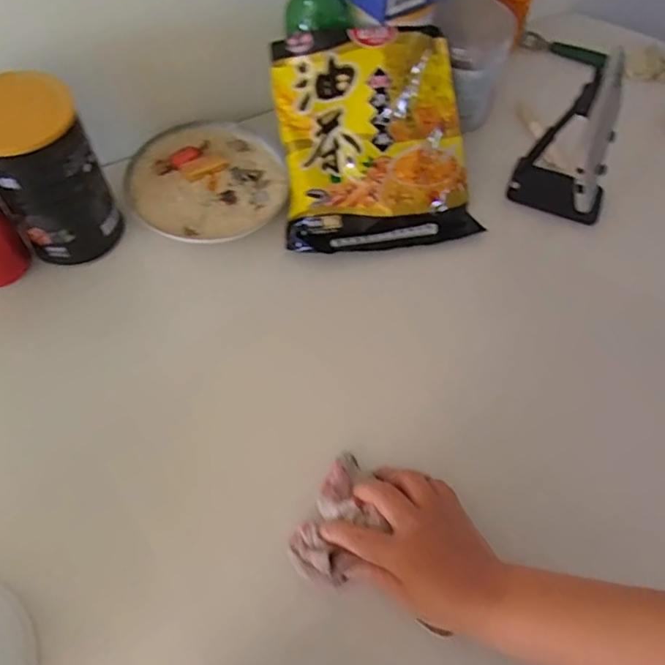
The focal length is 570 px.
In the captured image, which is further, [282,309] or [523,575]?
[282,309]

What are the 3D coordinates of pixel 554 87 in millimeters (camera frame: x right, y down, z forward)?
(288, -318, 736)

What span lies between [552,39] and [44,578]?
0.897m

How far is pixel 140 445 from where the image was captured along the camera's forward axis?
612mm

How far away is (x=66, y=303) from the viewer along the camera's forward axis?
0.580 m

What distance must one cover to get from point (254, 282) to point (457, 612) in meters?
0.384

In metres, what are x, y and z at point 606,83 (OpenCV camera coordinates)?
(0.270, -0.245, 0.560)

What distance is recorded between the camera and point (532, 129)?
0.712 metres

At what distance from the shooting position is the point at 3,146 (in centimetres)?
48.3

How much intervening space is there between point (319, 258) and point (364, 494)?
0.285 metres

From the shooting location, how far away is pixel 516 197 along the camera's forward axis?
67.6 centimetres

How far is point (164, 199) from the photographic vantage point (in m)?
0.610

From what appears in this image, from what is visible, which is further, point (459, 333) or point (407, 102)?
point (459, 333)

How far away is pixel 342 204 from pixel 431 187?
0.331ft

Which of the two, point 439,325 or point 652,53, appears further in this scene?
point 652,53

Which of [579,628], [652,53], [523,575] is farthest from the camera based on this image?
[652,53]

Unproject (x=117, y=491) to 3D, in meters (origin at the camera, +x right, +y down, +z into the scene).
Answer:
(-0.223, 0.165, 0.593)

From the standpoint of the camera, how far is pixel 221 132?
0.666 metres

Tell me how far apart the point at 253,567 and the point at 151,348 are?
275 millimetres

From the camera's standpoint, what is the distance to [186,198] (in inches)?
24.09

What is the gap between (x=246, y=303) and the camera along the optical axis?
634 mm

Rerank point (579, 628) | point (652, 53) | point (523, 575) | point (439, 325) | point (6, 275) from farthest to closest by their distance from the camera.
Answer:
point (652, 53), point (439, 325), point (6, 275), point (523, 575), point (579, 628)

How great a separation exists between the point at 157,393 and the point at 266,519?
0.192 metres
